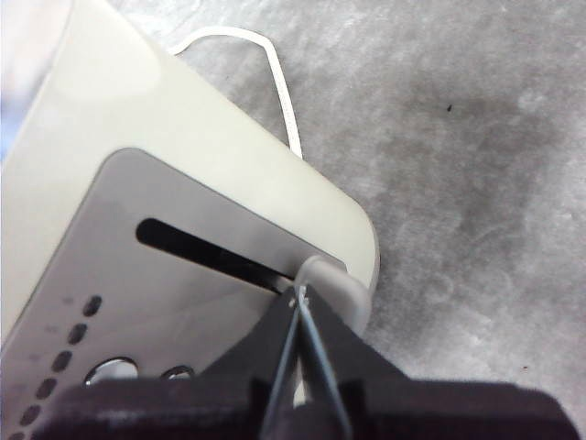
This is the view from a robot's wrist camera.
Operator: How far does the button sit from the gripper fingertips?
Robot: 1.9 centimeters
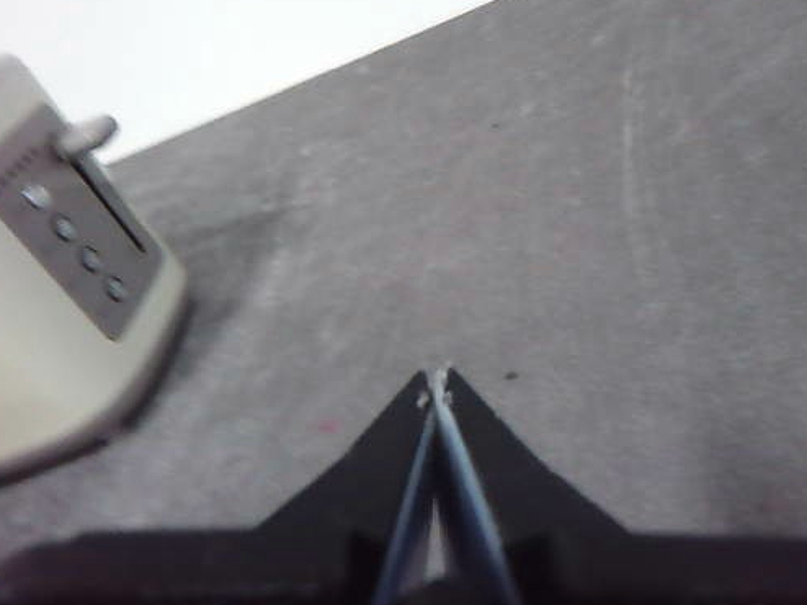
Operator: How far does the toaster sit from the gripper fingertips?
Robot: 29.5 centimeters
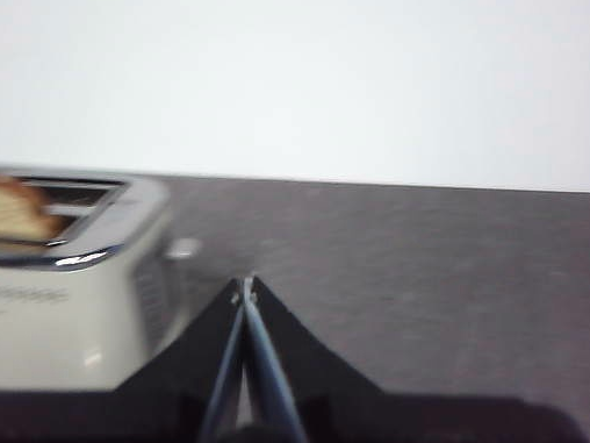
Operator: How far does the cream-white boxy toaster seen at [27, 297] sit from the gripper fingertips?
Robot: 36.5 centimeters
